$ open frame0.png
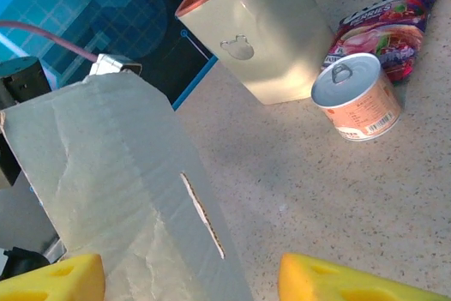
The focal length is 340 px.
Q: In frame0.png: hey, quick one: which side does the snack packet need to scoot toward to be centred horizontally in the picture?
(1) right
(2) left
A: 2
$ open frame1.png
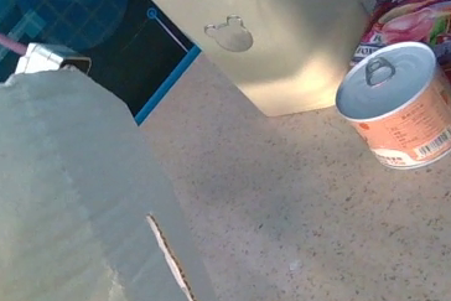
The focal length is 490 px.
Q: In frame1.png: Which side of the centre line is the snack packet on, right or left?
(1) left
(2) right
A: 2
